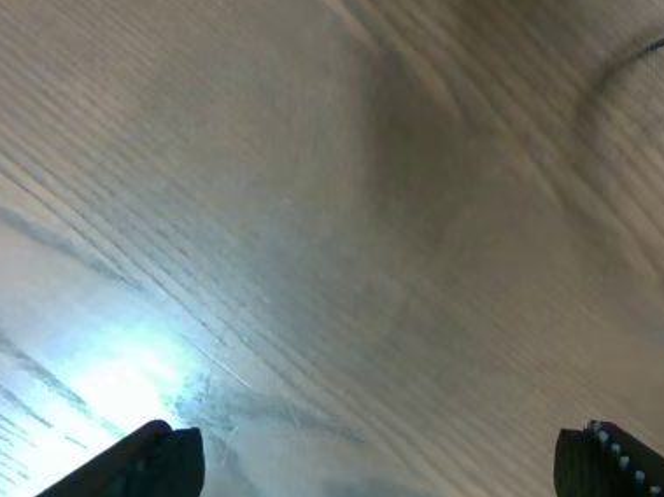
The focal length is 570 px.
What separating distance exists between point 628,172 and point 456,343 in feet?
0.49

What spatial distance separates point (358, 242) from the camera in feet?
1.06

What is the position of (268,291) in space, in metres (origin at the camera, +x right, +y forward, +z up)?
(-0.034, 0.320, -0.024)

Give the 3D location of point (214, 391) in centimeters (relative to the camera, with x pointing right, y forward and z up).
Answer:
(-6.4, 32.0, -7.9)

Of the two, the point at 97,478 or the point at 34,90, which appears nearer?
the point at 97,478

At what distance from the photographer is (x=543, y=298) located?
1.091ft

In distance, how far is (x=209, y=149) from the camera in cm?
31.6

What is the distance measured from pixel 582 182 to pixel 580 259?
47 millimetres

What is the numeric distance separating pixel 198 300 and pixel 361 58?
6.36 inches

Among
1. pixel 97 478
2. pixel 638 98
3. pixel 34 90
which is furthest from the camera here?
pixel 638 98

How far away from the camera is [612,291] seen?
336mm

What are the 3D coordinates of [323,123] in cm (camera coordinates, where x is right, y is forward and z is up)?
(-0.4, 32.0, 7.0)

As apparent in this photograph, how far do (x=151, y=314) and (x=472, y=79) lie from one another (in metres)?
0.22

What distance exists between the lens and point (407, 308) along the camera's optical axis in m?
0.33

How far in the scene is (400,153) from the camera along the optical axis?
0.32 metres

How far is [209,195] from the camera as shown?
31.6 cm

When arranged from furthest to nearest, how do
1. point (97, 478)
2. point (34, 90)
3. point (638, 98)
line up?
point (638, 98) → point (34, 90) → point (97, 478)

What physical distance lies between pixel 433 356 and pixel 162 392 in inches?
6.01

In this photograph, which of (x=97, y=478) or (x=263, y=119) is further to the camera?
(x=263, y=119)

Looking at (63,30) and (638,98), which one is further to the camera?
(638,98)

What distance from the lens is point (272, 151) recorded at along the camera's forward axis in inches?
12.53

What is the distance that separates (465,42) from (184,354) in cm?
23.7

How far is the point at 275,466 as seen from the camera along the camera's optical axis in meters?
0.32
